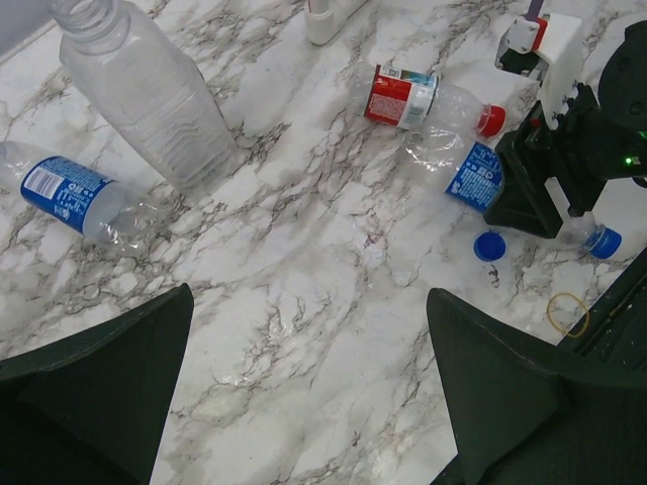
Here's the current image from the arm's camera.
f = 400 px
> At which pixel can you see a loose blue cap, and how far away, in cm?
x=489, y=247, 41.6 centimetres
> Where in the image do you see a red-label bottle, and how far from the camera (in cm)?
x=404, y=98, 41.1 centimetres
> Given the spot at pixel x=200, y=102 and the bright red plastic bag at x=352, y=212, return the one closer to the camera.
No bright red plastic bag visible
